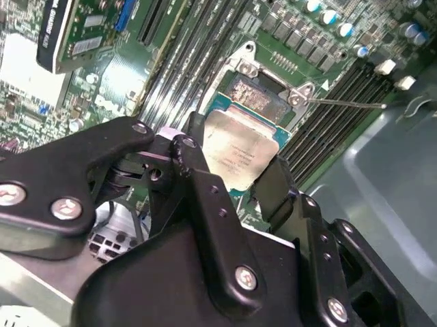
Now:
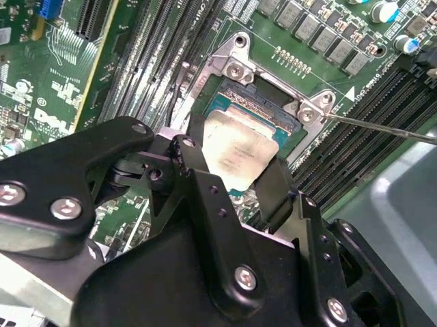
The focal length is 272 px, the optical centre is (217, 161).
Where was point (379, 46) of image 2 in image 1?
[342, 52]
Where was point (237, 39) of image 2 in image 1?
[247, 46]
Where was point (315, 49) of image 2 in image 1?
[299, 54]
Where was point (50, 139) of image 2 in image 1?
[103, 120]
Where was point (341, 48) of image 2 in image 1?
[317, 53]
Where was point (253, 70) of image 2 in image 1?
[257, 68]
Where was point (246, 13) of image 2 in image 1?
[253, 29]
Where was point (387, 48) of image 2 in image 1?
[348, 54]
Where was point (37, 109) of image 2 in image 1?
[98, 95]
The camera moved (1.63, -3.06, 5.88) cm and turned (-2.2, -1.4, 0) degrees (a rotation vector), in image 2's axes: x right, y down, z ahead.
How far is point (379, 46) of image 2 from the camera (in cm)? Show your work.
Match in image 1: (342, 52)
Lens distortion: small
Without the rotation = (342, 52) rotated by (2.2, 1.4, 0) degrees = (352, 38)
Parallax in x = 352 - 379 = -27 px
Pixels from centre = 352 - 217 = 135 px
Depth = (focal length · move right - pixels from centre · move ahead) / parallax = (272 · 1.63 - 135 · 5.88) / (-27) = (443.36 - 793.8) / (-27) = -350.44 / (-27) = 13.0 cm
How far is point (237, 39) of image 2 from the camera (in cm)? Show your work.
Match in image 1: (247, 46)
Lens distortion: small
Without the rotation = (247, 46) rotated by (2.2, 1.4, 0) degrees = (254, 33)
Parallax in x = 254 - 237 = 17 px
Pixels from centre = 254 - 217 = 37 px
Depth = (focal length · move right - pixels from centre · move ahead) / parallax = (272 · 1.63 - 37 · 5.88) / 17 = (443.36 - 217.56) / 17 = 225.8 / 17 = 13.3 cm
